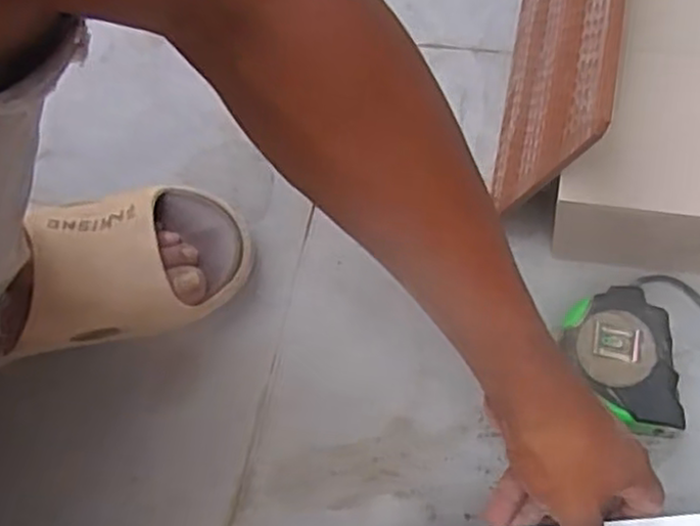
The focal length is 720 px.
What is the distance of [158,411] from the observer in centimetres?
55.3

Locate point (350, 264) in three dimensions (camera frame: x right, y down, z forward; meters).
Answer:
(0.005, 0.000, 0.565)

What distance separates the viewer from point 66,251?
538 mm

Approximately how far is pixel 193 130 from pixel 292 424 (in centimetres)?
26.0

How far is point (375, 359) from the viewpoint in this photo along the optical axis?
20.81 inches

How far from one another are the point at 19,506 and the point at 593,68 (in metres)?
0.475

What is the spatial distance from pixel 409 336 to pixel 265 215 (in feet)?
0.519

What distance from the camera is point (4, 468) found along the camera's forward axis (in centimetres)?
55.9

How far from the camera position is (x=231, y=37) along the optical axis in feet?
0.844

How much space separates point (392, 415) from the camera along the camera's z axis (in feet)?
1.687

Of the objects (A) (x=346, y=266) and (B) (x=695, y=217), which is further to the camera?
(A) (x=346, y=266)

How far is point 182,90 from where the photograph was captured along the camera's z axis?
647 mm

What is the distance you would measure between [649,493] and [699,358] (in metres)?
0.131

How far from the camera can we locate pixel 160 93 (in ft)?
2.137

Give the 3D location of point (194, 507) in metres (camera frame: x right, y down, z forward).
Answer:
(-0.097, 0.163, 0.529)

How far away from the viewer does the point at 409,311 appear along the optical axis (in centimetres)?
53.2

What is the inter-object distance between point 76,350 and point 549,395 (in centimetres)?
36.8

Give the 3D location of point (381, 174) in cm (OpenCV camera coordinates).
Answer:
(1.4, -3.4, 28.0)

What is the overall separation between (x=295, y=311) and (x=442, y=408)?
0.132m
